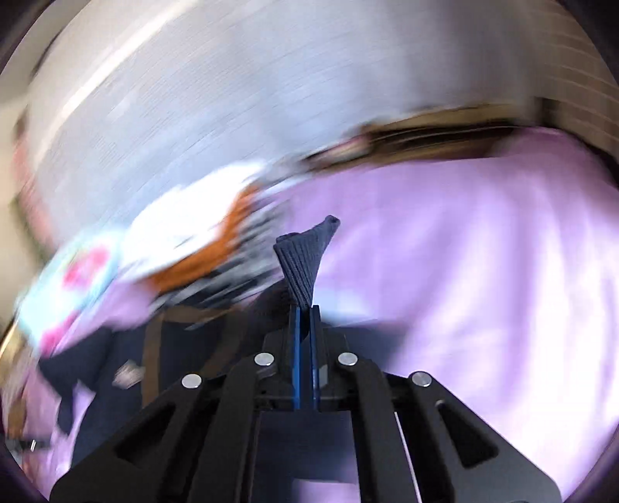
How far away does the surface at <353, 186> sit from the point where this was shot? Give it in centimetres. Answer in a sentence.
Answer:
Looking through the camera, the surface at <353, 186> is about 38.3 centimetres away.
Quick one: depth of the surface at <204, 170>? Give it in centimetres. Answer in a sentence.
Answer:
Measured from the camera, the surface at <204, 170> is 57.7 centimetres away.
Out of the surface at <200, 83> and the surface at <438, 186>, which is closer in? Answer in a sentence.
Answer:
Comparing the surface at <200, 83> with the surface at <438, 186>, the nearer to the camera is the surface at <438, 186>.
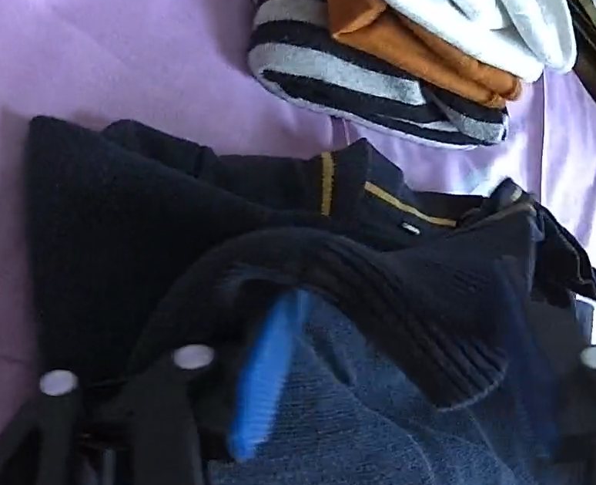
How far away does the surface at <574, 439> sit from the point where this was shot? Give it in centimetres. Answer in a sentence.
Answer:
Looking through the camera, the surface at <574, 439> is about 6.1 centimetres away.
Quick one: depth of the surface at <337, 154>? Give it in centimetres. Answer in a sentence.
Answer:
Measured from the camera, the surface at <337, 154> is 22.2 centimetres away.
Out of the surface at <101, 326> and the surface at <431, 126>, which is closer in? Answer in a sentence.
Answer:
Comparing the surface at <101, 326> with the surface at <431, 126>, the nearer to the camera is the surface at <101, 326>.
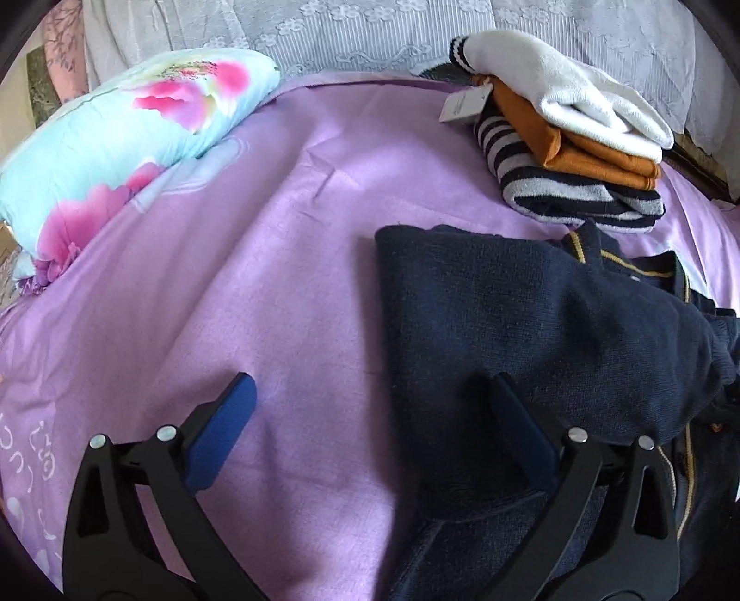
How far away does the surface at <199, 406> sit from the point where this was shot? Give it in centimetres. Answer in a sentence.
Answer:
Looking through the camera, the surface at <199, 406> is about 8.0 centimetres away.
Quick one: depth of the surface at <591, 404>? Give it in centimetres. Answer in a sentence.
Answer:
Measured from the camera, the surface at <591, 404> is 9.2 centimetres away.
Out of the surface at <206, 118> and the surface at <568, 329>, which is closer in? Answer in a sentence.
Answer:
Comparing the surface at <206, 118> with the surface at <568, 329>, the nearer to the camera is the surface at <568, 329>.
